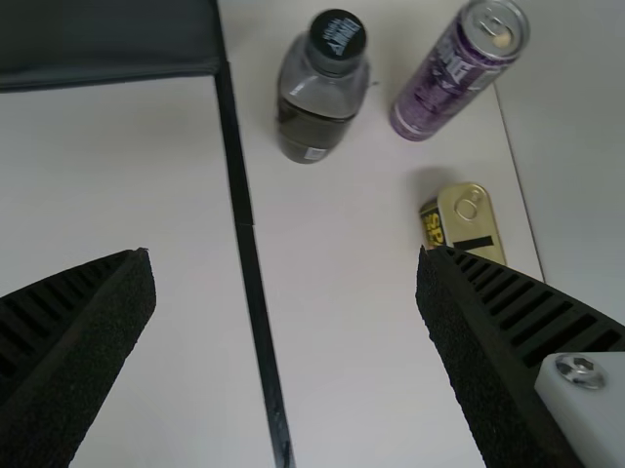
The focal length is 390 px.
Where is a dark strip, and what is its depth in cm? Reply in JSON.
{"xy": [479, 243], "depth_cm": 36.9}
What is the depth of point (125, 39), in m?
0.343
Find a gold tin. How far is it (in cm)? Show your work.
Position in the image: (459, 219)
Endpoints: (426, 236), (495, 221)
Span in the image = sqrt((495 - 426)^2 + (236 - 221)^2) = 71 px
True span: about 6.8 cm
Depth = focal length * true span / span in the image = 390 * 6.8 / 71 = 37.4 cm
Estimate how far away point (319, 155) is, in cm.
37.1
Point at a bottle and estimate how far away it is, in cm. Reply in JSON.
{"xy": [324, 72], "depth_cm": 25.6}
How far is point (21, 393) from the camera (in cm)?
6.2
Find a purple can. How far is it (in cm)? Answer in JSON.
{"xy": [486, 36], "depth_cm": 27.7}
